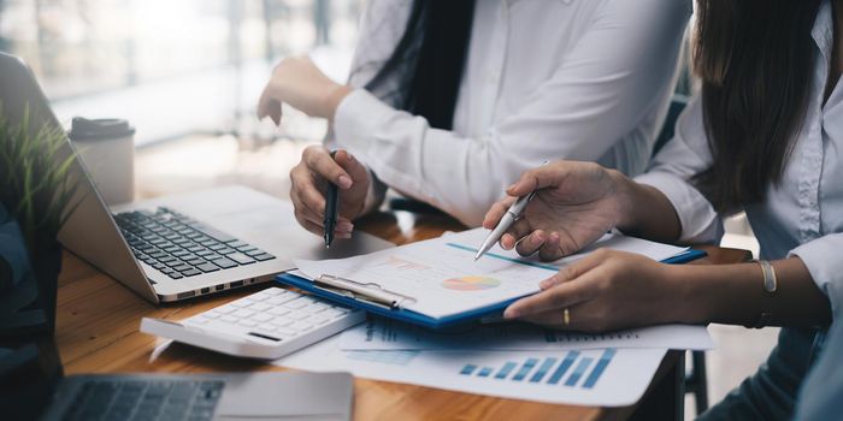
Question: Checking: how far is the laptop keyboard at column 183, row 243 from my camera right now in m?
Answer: 1.178 metres

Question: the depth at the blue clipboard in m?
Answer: 0.939 metres

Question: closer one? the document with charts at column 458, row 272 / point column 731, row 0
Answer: the document with charts at column 458, row 272

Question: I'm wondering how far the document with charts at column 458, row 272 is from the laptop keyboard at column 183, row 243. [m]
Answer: 0.292 metres

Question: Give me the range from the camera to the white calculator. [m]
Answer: 0.984 metres

